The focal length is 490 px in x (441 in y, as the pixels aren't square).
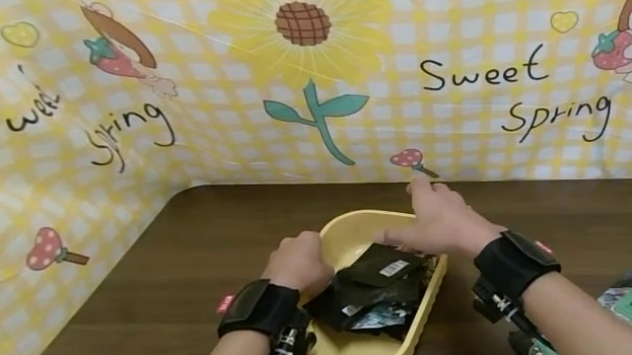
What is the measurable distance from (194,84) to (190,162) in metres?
0.231

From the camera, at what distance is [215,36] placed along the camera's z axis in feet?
1.964

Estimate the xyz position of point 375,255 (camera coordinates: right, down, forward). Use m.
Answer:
(0.074, 0.111, 0.637)

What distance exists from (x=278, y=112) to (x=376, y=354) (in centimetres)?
36.1

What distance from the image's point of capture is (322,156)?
770 millimetres

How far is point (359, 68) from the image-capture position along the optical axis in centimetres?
61.2

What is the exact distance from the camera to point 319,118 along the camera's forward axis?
0.691m

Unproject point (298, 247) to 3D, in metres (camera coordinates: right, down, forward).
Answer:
(-0.018, 0.084, 0.556)

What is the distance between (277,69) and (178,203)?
36.6 cm

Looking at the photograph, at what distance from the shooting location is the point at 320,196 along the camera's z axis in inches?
34.76

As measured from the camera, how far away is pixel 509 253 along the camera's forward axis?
14.75 inches

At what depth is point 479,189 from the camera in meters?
0.750

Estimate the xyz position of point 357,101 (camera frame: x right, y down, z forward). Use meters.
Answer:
(0.053, -0.108, 0.650)

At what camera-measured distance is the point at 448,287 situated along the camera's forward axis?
0.580 meters

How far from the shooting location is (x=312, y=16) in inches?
22.03

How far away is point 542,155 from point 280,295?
45.3cm
